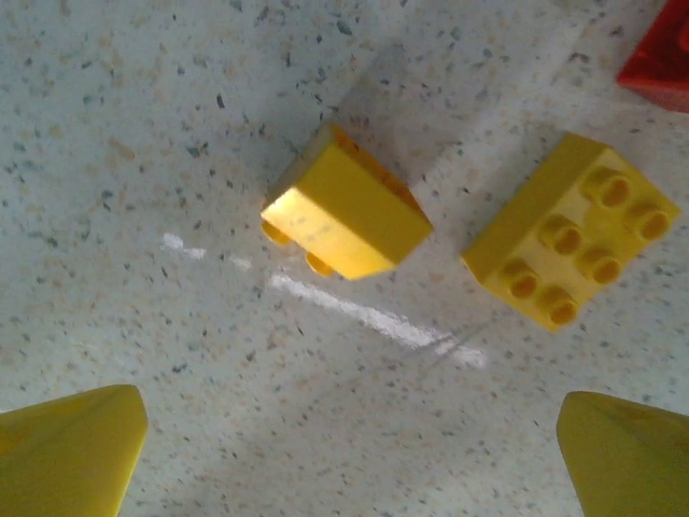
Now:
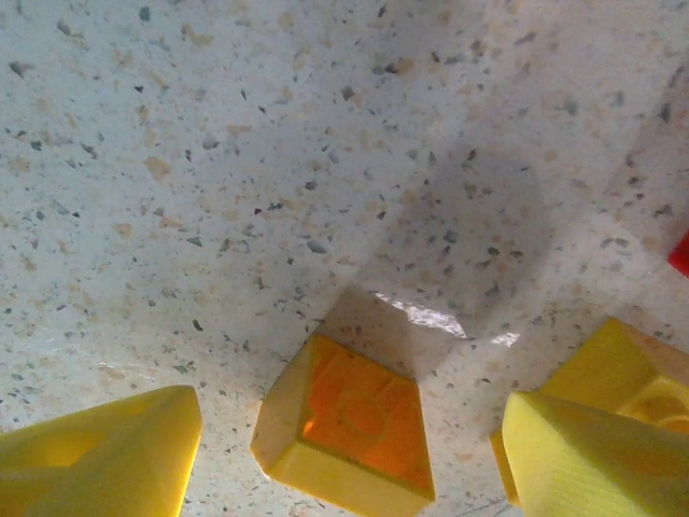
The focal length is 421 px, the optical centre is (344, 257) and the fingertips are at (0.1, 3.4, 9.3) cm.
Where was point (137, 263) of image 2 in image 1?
[175, 21]
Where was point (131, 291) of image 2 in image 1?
[163, 54]
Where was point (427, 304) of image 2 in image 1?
[428, 101]
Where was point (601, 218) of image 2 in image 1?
[572, 31]
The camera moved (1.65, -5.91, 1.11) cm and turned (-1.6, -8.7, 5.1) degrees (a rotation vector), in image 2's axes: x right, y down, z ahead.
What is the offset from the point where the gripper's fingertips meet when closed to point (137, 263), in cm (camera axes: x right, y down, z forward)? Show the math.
Match in image 1: (175, 21)
Lens distortion: small
Corrected for the turn = (175, 21) rotated by (1.6, 8.7, -5.1) degrees = (224, 31)
Shift in y = 31 − 263 = -232 px
Pixels from centre = 31 − 257 = -226 px
Depth = (focal length × move down − pixels from centre × move ahead) / shift = (421 × (-5.91) − (-226) × 1.11) / (-232) = (-2488.11 − (-250.86)) / (-232) = -2237.25 / (-232) = 9.6 cm
Right of the camera = (x − centre x) × depth / focal length = (137 − 344) × 9.6 / 421 = -4.7 cm
Down from the camera = (y − centre y) × depth / focal length = (263 − 257) × 9.6 / 421 = 0.1 cm
From the fingertips = (right, down, depth) − fingertips = (-4.7, 0.1, 9.6) − (0.1, 3.4, 9.3) = (-4.8, -3.3, 0.3) cm
Is that point where the fingertips would close? no
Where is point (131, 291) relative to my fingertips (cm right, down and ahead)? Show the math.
Match in image 1: (163, 54)
Lens distortion: small
Corrected for the turn = (163, 54) rotated by (1.6, 8.7, -5.1) degrees = (216, 64)
Shift in y = 64 − 291 = -227 px
Pixels from centre = 64 − 257 = -193 px
Depth = (focal length × move down − pixels from centre × move ahead) / shift = (421 × (-5.91) − (-193) × 1.11) / (-227) = (-2488.11 − (-214.23)) / (-227) = -2273.88 / (-227) = 10.0 cm
Right of the camera = (x − centre x) × depth / focal length = (131 − 344) × 10.0 / 421 = -5.1 cm
Down from the camera = (y − centre y) × depth / focal length = (291 − 257) × 10.0 / 421 = 0.8 cm
From the fingertips = (right, down, depth) − fingertips = (-5.1, 0.8, 10.0) − (0.1, 3.4, 9.3) = (-5.2, -2.6, 0.7) cm
Is that point where the fingertips would close? no
